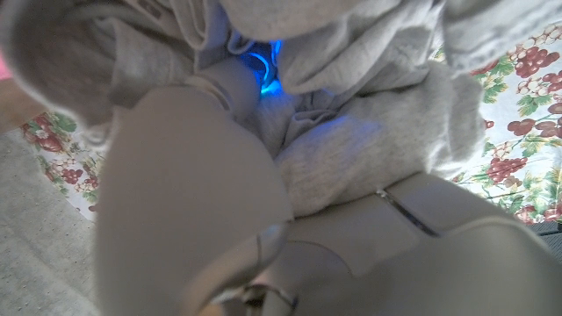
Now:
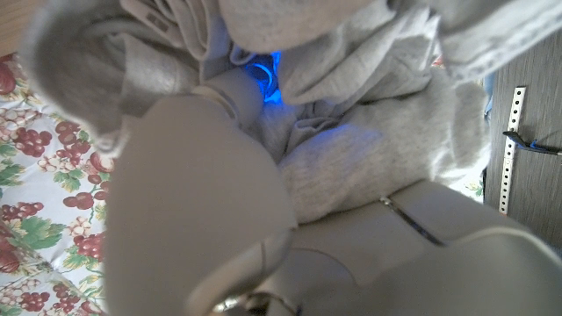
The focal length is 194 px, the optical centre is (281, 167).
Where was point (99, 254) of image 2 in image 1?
hidden
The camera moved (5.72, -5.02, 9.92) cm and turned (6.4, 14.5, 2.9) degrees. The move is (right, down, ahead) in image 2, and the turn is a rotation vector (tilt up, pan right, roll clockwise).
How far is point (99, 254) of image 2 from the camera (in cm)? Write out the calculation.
Match in image 1: hidden, so can't triangulate
Estimated depth: about 49.9 cm
